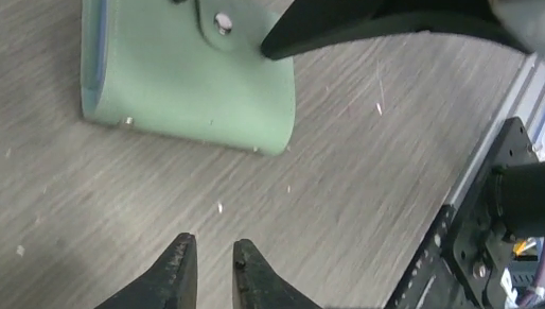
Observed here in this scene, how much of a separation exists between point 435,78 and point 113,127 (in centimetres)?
29.1

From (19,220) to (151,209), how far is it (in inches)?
2.19

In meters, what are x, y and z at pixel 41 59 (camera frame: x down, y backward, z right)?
(-0.038, -0.179, -0.093)

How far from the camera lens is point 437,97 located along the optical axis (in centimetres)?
39.5

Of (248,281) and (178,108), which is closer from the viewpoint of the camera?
(248,281)

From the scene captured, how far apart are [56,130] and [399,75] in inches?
10.29

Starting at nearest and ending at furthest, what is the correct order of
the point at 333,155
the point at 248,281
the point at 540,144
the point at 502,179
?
the point at 248,281 < the point at 333,155 < the point at 502,179 < the point at 540,144

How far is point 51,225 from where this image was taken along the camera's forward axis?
6.60 inches

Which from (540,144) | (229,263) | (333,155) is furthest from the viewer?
(540,144)

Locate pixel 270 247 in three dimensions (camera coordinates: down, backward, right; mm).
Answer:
(50, -242, -1)

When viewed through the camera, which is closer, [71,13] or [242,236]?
[71,13]

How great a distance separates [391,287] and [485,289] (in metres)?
0.113

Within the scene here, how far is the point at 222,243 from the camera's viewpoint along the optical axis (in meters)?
0.221

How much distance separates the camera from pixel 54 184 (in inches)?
6.77

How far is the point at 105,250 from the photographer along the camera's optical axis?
0.592ft

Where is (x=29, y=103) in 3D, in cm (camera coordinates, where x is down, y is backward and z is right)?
(-2.0, -17.2, -9.5)

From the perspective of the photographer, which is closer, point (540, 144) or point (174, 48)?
point (174, 48)

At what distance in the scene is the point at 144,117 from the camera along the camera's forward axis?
0.189 metres

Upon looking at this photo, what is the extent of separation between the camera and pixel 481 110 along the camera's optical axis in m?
0.448

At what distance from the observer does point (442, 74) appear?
41.0cm

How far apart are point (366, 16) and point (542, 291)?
39.1cm

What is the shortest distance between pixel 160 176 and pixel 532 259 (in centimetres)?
38.9

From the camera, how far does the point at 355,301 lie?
0.918 feet
